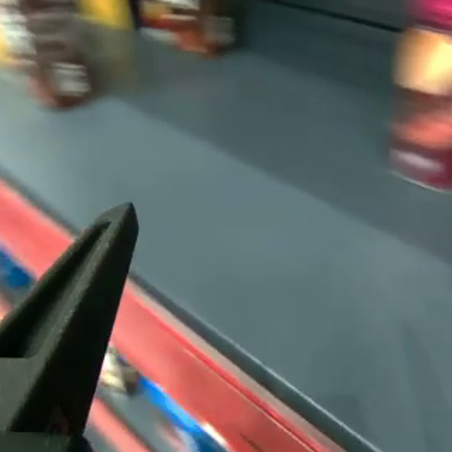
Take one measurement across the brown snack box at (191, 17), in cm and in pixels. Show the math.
Actual span: about 10.3 cm
Opposite edges: (140, 17), (233, 17)
Span in the image = 233 - 140 = 93 px
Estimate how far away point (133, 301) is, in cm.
27.2
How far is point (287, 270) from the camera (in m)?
0.277
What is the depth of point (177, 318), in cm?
26.4
